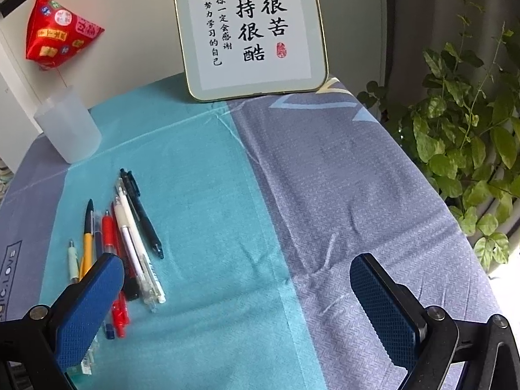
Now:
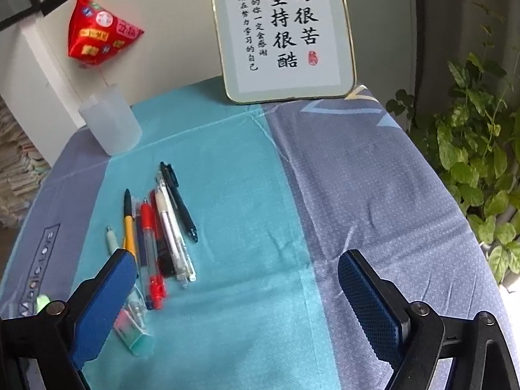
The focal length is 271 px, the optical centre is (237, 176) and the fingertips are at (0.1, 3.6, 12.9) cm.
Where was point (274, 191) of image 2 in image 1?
[244, 196]
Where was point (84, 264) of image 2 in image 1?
[46, 285]
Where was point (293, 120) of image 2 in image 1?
[262, 117]
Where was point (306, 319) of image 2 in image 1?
[290, 340]
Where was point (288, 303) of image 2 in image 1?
[268, 324]
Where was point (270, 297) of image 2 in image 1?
[248, 318]
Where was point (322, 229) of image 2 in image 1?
[300, 239]
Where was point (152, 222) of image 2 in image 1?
[113, 237]
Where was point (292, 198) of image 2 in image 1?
[264, 204]
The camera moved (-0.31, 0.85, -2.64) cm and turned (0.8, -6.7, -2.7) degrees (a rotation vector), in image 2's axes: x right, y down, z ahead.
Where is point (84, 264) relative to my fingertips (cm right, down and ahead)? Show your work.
In image 1: (46, 285)
Lens distortion: too large to triangulate
Depth ≈ 26.4 cm
Right of the camera ≈ -17.6 cm
Down from the camera ≈ 10.1 cm
From the fingertips = (right, down, depth) - fingertips = (-17.6, 10.1, 26.4) - (0.1, 3.6, 12.9) = (-17.7, 6.5, 13.5) cm
Between the fingers? no
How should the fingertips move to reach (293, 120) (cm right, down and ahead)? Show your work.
In image 1: (262, 117)
Lens distortion: small
With the camera's turn undone = (262, 117) rotated by (-0.8, 6.7, 2.7) degrees = (297, 122)
Parallax in x = 297 - 293 = 4 px, too small to triangulate
Depth ≈ 33.7 cm
Right of the camera ≈ 7.3 cm
Down from the camera ≈ -7.1 cm
From the fingertips = (right, down, depth) - fingertips = (7.3, -7.1, 33.7) - (0.1, 3.6, 12.9) = (7.2, -10.7, 20.8) cm
Between the fingers? no
